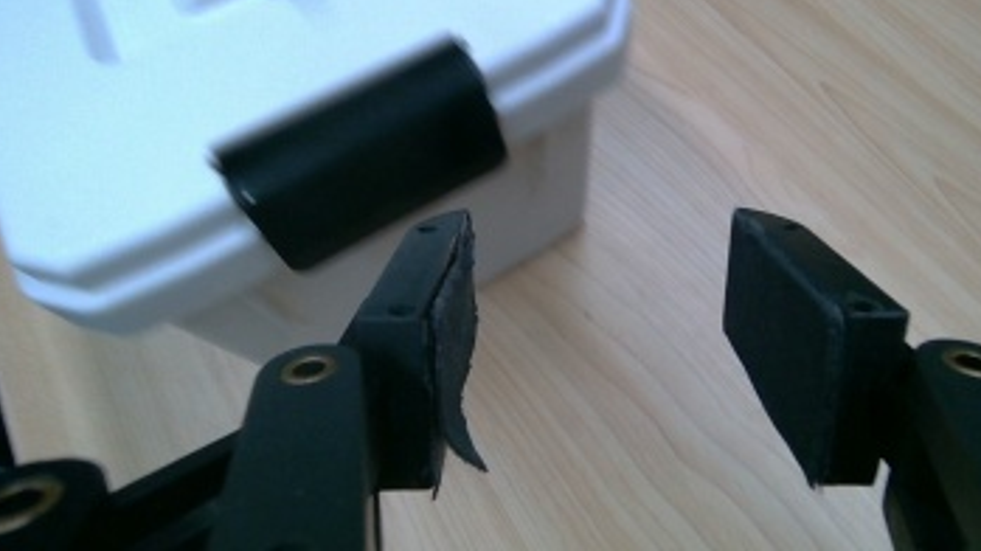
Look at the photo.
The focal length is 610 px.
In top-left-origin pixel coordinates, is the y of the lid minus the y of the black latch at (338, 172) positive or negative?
negative
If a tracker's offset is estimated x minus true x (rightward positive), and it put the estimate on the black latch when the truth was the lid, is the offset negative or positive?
positive
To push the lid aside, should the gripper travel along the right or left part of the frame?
left
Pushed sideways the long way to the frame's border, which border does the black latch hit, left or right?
right
